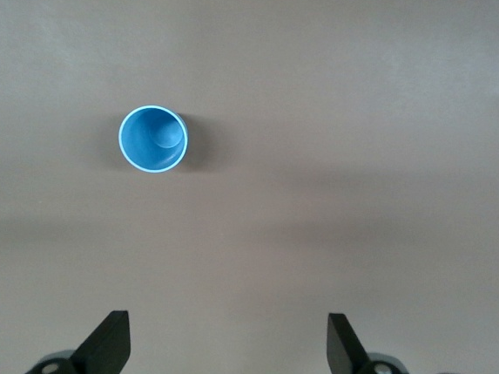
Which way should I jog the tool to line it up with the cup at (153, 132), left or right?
left

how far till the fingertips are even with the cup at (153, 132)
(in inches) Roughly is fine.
14 inches

